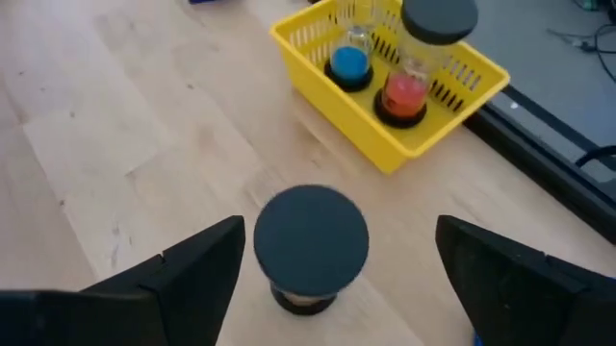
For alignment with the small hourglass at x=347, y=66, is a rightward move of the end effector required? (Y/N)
Y
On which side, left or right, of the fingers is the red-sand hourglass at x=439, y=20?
right
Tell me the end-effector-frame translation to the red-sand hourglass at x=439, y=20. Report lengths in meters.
right by 0.065; up by 0.076; forward by 0.105
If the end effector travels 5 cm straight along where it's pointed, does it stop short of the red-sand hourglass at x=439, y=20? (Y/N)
Y
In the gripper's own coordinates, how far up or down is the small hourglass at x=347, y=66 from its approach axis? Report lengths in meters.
up by 0.047
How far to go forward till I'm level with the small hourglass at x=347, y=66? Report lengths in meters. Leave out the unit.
0.189
